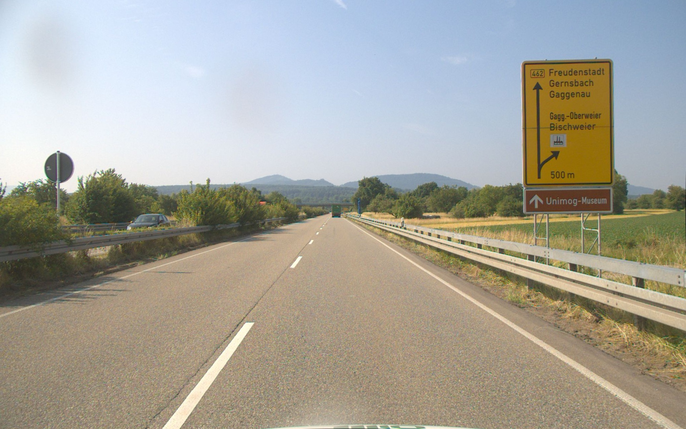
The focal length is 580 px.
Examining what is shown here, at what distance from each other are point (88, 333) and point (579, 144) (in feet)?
42.0

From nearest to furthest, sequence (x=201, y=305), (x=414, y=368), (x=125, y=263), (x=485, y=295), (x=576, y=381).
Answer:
(x=576, y=381)
(x=414, y=368)
(x=201, y=305)
(x=485, y=295)
(x=125, y=263)

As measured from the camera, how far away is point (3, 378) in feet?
17.4

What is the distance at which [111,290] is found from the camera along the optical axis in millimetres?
11271

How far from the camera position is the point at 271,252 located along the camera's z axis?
72.5 feet

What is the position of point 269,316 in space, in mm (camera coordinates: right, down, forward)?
(-1178, 1497, 8551)

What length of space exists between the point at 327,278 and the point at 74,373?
8471 mm

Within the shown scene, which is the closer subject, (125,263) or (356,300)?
(356,300)

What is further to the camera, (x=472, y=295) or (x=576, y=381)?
(x=472, y=295)

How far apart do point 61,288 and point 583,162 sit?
13032mm

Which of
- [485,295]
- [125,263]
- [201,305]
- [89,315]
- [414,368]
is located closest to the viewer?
[414,368]

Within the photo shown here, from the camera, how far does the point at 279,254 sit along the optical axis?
20.9 meters

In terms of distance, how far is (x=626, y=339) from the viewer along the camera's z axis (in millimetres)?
7363

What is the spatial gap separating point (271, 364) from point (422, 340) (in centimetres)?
215

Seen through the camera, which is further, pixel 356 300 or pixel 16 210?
pixel 16 210

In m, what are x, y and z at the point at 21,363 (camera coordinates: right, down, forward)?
(-3.31, 1.46, 5.83)

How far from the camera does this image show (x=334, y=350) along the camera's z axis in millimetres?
6534

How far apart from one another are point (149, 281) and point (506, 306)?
755cm

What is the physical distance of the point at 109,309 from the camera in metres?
9.06

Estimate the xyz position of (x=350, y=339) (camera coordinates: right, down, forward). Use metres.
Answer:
(0.02, 1.49, 7.04)

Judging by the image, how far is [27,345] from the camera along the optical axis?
21.5ft

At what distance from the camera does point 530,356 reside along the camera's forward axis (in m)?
6.32

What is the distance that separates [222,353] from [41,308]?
4.34 m
